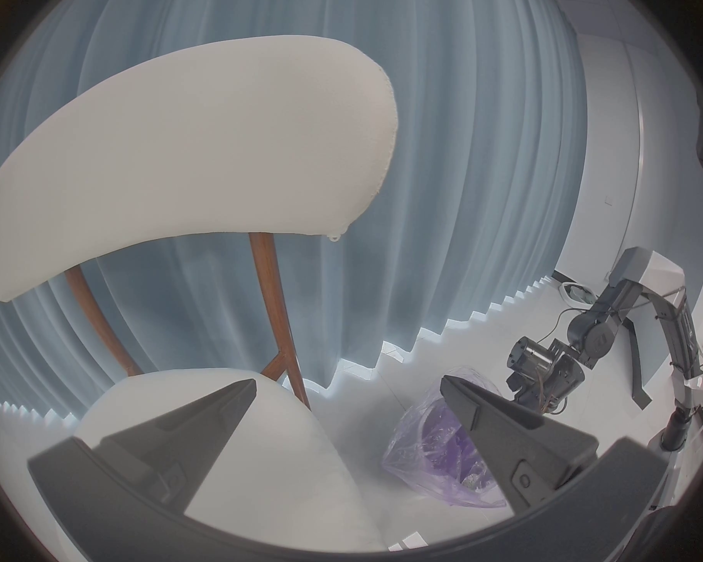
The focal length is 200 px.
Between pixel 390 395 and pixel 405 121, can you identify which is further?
pixel 390 395

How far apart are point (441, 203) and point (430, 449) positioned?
649mm

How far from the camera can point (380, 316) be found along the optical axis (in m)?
0.66

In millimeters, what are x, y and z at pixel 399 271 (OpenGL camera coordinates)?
(169, 32, -686)

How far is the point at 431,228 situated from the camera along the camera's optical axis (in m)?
0.62

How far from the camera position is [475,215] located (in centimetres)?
62.2

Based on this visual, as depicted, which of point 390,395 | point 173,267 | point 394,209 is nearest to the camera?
point 173,267

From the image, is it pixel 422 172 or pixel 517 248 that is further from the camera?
pixel 517 248

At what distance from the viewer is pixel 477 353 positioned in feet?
2.71

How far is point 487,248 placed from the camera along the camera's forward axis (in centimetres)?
76.5

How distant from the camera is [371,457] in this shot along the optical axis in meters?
0.48

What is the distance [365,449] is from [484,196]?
0.91 m

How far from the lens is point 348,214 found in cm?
13.8

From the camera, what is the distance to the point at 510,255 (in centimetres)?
87.1

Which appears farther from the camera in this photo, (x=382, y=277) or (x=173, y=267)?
(x=382, y=277)

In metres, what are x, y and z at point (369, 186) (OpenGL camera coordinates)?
(0.012, 0.061, -0.120)

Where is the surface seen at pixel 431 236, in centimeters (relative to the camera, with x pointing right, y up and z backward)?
(26.7, 14.8, -63.0)

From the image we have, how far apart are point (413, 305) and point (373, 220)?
414 millimetres

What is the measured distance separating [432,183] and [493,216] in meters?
0.35

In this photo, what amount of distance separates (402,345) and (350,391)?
32.4 cm

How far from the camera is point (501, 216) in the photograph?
0.69 metres

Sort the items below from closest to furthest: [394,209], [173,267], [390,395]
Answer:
[173,267] < [394,209] < [390,395]

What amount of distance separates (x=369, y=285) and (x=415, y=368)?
1.496 ft
